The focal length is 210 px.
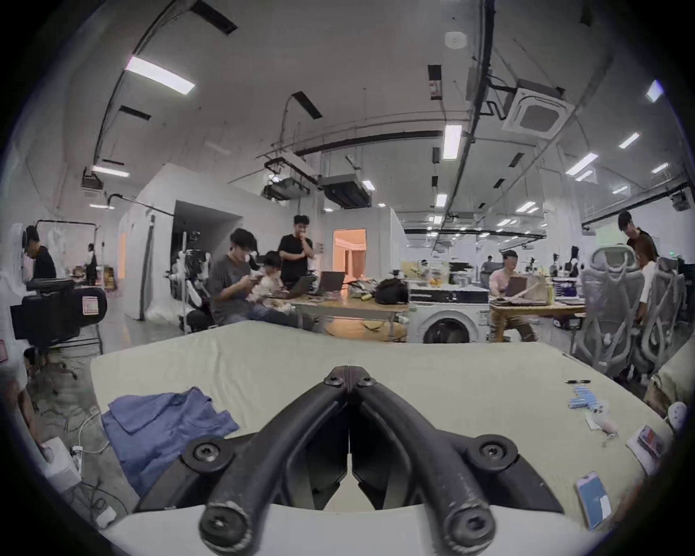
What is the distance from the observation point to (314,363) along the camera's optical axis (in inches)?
30.64

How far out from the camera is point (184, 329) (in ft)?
7.719

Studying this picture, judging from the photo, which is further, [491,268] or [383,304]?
[491,268]

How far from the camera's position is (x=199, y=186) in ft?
11.568

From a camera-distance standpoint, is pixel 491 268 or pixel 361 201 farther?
pixel 361 201

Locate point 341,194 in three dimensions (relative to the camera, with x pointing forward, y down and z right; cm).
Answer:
(559.1, -241.3, -16.4)

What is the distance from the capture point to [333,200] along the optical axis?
5944 millimetres

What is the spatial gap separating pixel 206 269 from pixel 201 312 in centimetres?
75.0

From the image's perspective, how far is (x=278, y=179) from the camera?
17.722ft

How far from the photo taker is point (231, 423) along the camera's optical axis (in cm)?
35.3

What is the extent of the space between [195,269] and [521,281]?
401.8 cm

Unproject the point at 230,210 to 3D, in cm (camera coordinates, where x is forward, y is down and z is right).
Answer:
(439.5, -168.1, -291.3)

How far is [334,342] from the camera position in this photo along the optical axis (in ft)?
3.567

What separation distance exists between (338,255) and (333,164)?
131.66 inches

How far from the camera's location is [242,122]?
4.305m

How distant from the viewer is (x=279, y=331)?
1.204 meters

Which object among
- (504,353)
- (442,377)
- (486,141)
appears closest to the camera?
(442,377)

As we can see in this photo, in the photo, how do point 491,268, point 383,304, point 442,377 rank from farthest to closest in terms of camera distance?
point 491,268 > point 383,304 > point 442,377

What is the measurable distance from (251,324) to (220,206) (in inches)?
166.77

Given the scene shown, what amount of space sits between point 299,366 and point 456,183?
6.429m

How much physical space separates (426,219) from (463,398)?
28.226 ft

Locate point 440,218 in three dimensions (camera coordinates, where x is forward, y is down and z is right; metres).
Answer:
(7.925, -2.519, 3.926)

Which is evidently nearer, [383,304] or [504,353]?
[504,353]
